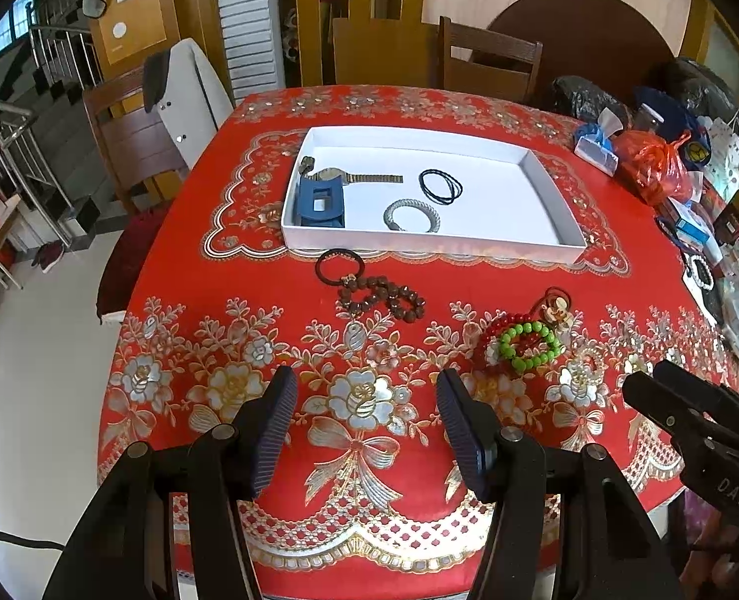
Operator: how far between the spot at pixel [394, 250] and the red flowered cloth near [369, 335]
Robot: It's about 3.8 inches.
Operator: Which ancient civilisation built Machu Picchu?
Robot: Machu Picchu was built by the Inca civilisation.
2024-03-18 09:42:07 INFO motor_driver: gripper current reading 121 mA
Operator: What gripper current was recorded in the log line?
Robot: The recorded gripper current was 121 mA.
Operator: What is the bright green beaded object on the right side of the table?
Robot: It is a bracelet made of green beads.
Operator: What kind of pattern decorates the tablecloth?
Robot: The tablecloth has a pattern of flowers, leaves and bows with a lace-like border.
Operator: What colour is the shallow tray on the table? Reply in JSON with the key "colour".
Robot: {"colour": "white"}
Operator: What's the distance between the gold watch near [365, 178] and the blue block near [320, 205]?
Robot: It's about 3.1 inches.
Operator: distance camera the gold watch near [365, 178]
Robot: It's about 14.2 inches away.
